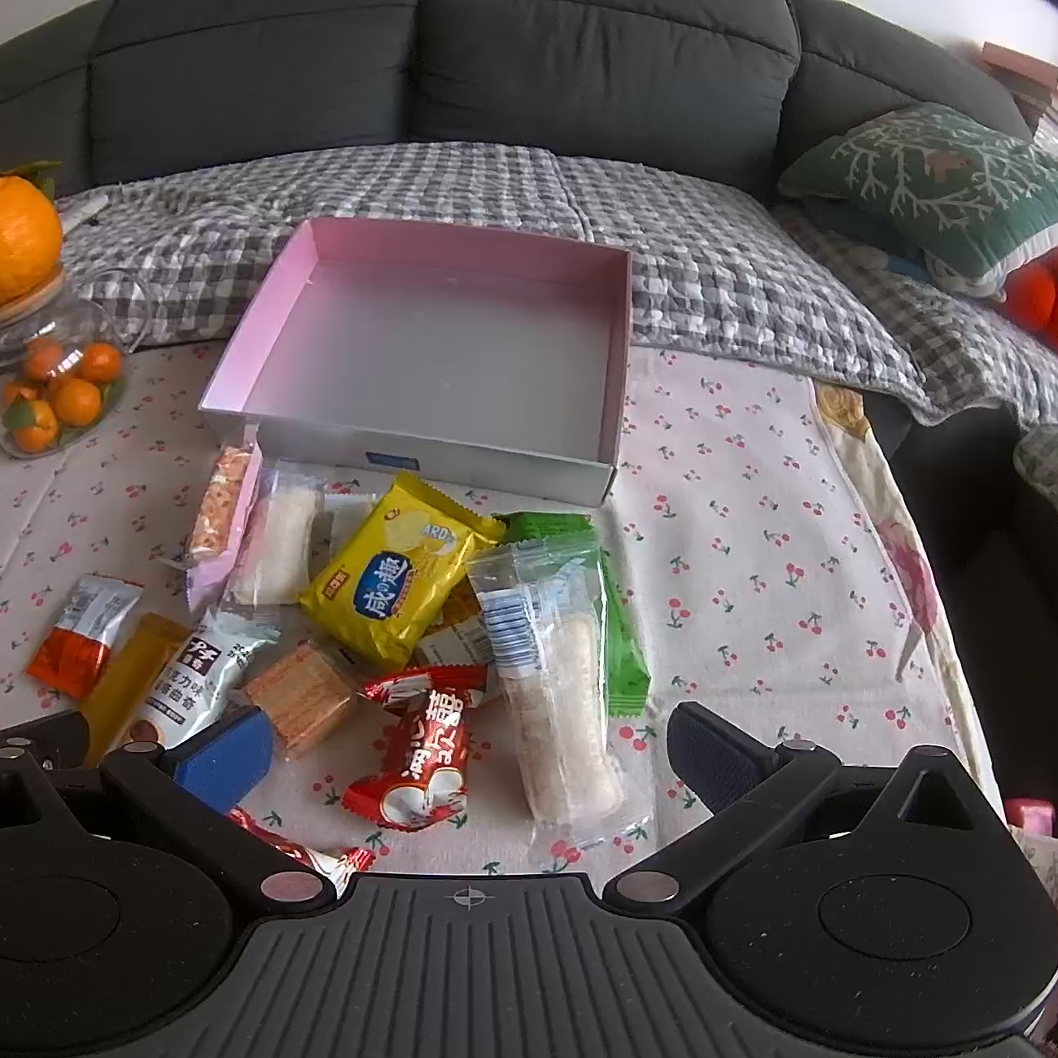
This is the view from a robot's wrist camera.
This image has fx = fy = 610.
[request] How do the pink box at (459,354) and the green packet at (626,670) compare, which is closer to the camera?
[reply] The green packet is closer.
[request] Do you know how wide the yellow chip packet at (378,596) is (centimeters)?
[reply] Looks like 5.3 centimeters.
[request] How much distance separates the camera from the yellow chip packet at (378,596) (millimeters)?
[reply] The depth is 271 millimeters.
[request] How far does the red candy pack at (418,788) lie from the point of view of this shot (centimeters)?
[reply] It's roughly 22.6 centimeters from the lens.
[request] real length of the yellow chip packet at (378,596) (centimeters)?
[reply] About 8.7 centimeters.
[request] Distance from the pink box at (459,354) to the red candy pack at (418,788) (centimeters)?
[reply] Just about 29.5 centimeters.
